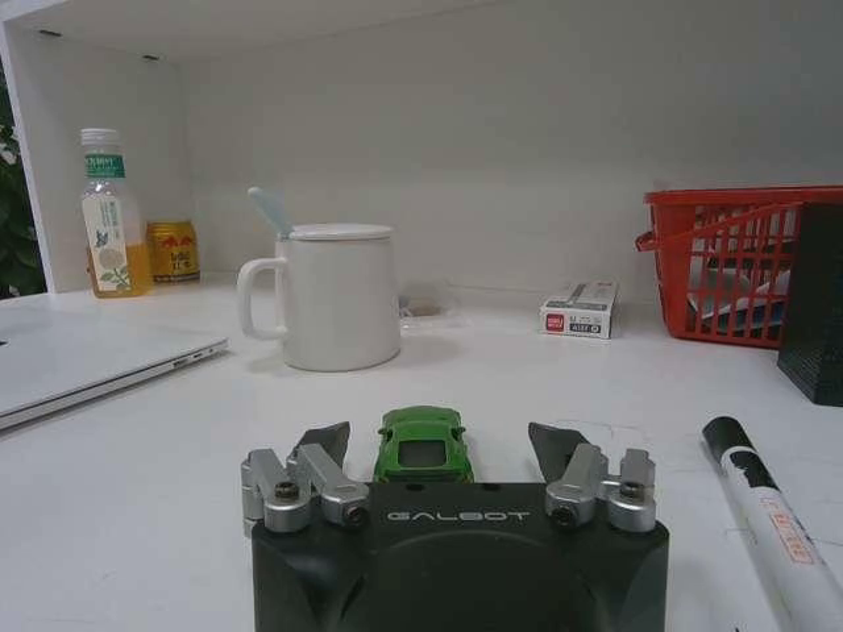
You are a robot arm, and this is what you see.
1. Could you tell me whether the white mug would fit into a gap 5 centimetres wide?
No.
2. The white mug and the car: which of them is farther from the lens?
The white mug.
